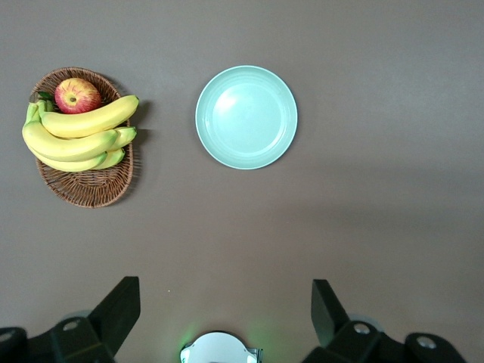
- object width the pale mint-green plate: 7.7 in
- 3D dist the red-yellow apple at [76, 94] to the pale mint-green plate at [246, 113]: 12.3 in
- the pale mint-green plate z-depth: 23.1 in
